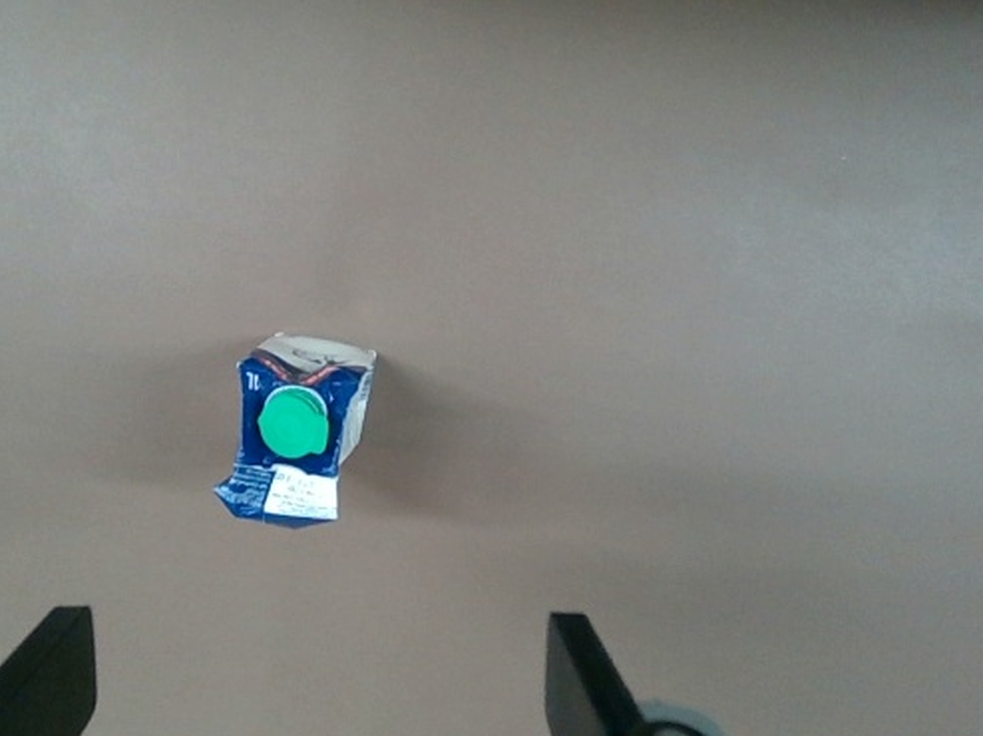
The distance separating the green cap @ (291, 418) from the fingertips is 8.0 in.
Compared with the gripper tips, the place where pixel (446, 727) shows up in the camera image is lower.
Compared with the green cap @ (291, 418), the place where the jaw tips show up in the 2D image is lower.
